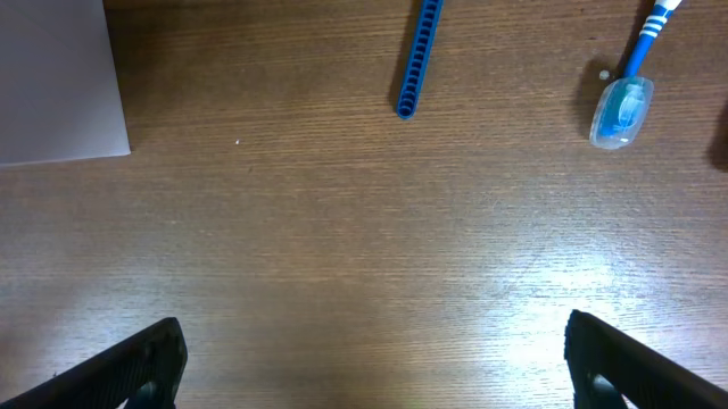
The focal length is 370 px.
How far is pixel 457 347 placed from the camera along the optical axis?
0.826ft

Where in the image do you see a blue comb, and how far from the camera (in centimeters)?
[418,57], 21.2 centimeters

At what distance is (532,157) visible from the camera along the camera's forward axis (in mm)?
223

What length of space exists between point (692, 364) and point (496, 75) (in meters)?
0.23

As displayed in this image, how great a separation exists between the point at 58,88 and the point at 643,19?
32.0 centimetres

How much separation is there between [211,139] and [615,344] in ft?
0.76

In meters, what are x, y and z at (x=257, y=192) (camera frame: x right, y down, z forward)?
(-0.067, -0.007, 0.240)

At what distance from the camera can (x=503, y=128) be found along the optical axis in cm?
22.2

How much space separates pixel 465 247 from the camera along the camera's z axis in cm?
23.8

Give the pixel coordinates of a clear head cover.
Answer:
(626, 97)

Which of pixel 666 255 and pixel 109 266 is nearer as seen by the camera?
pixel 666 255

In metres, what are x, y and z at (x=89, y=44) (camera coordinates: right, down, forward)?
(-0.158, -0.093, 0.213)

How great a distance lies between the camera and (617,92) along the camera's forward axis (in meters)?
0.20

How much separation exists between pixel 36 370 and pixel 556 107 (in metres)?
0.41

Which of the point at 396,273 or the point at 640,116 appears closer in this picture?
the point at 640,116

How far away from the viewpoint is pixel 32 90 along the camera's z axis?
0.580 feet

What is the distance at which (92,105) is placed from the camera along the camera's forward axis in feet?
0.70

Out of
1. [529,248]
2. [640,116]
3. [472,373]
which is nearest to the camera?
[640,116]

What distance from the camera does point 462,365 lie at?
254mm
